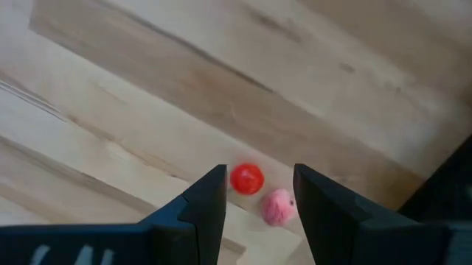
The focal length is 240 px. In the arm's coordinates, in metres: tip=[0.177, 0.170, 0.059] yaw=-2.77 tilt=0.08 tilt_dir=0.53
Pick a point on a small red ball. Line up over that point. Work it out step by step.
Small red ball: at (247, 179)
Where the gripper would land: (262, 123)
Error right in the picture ≈ -0.011 m
Error up in the picture ≈ -0.041 m
Picture right, in the arm's axes = (cos(yaw), sin(yaw)) = (cos(-2.77), sin(-2.77)) = (-0.932, -0.363)
Picture up, in the arm's axes = (-sin(yaw), cos(yaw)) = (0.363, -0.932)
Move = error right × picture right + error up × picture up = -0.011 × (-0.932, -0.363) + (-0.041) × (0.363, -0.932) = (-0.005, 0.042) m
Goal = tip + move = (0.177, 0.170) + (-0.005, 0.042) = (0.172, 0.212) m
Distance to move = √((-0.005)² + 0.042²) = 0.042 m
Lined up before moving (within 0.02 m)? 0.042 ≥ 0.02, so no
